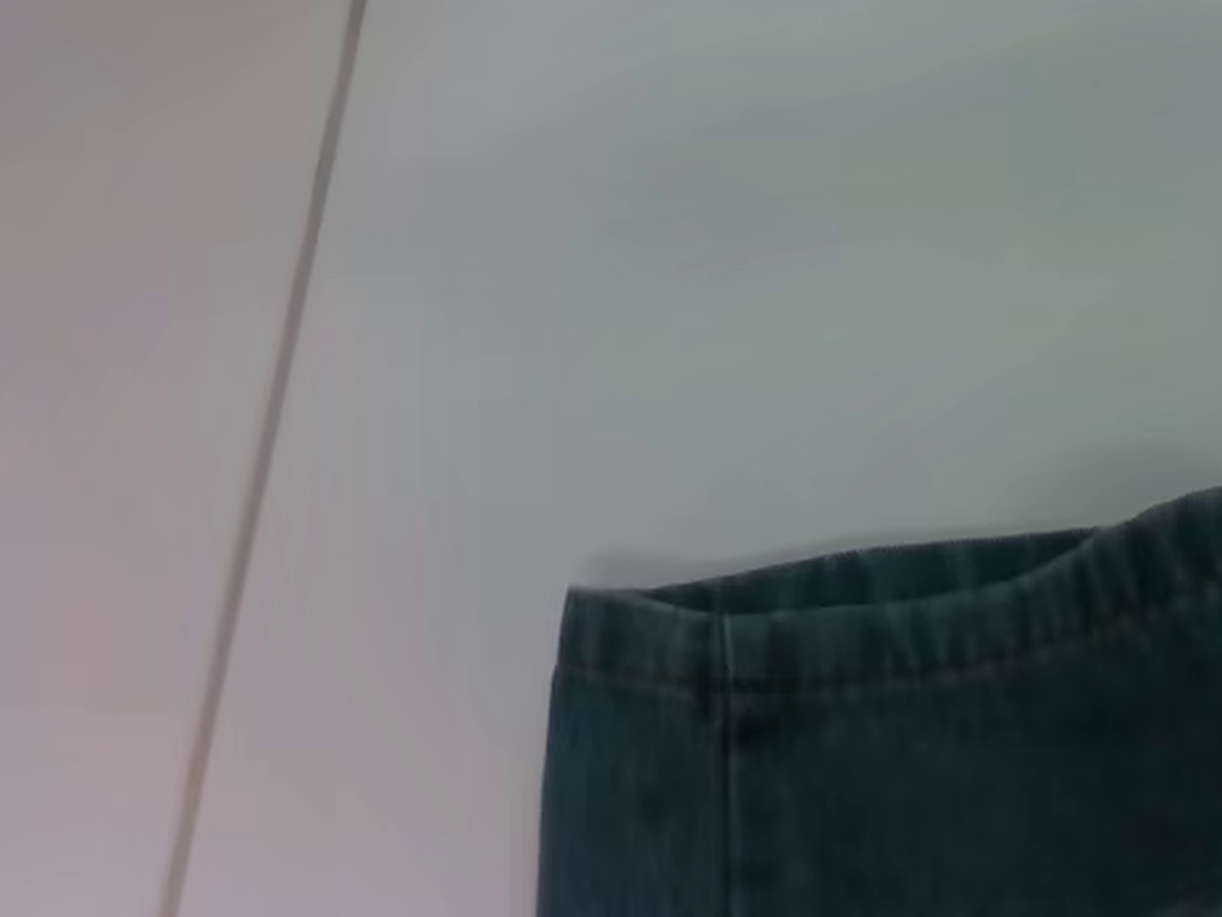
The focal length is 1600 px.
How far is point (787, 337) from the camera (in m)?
0.407
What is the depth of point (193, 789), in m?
0.418
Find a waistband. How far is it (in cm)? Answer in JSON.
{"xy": [907, 613], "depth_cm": 35.5}
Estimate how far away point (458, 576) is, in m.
0.414
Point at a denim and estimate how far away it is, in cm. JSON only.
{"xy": [1199, 708], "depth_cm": 31.9}
